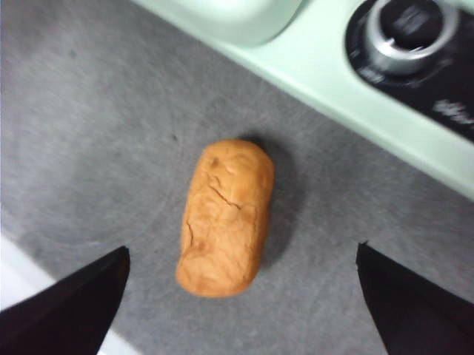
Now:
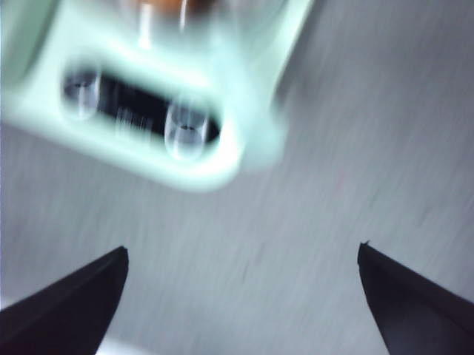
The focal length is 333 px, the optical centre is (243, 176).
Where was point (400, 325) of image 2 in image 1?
on the gripper
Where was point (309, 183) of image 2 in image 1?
out of view
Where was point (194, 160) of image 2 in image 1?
out of view
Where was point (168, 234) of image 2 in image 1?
hidden
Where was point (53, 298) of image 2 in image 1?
on the gripper
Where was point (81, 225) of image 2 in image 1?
[284, 256]
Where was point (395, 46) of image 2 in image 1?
out of view
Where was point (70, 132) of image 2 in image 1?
[345, 109]
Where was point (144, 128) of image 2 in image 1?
out of view
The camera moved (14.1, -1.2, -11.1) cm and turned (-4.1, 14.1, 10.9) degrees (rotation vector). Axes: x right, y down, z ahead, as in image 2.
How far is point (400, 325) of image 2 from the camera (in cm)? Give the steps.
Match in image 1: it moves with the camera, so can't triangulate
Depth by eye ≈ 9.5 cm
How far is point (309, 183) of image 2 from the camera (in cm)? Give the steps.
Match in image 1: out of view, so can't triangulate
Depth by eye ≈ 33.4 cm
